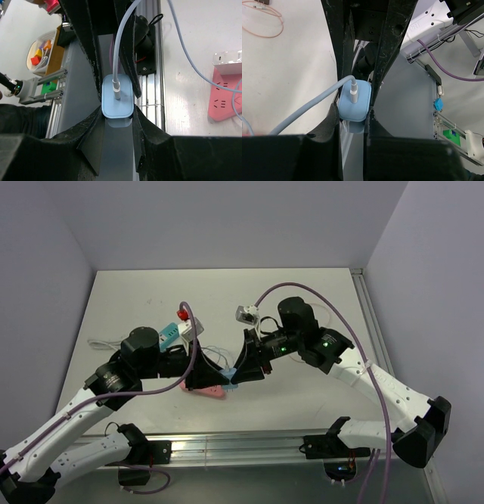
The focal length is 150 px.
When you look at this picture and think about how far things are from the camera, which would you say is nearer, the spot at <107, 109> or the pink power strip @ <225, 99>?
Answer: the spot at <107, 109>
Camera-to-plug @ <117, 99> range?
Answer: 12.7 centimetres
what is distance of the spot at <176, 72> to the camera
Answer: 44.5 centimetres
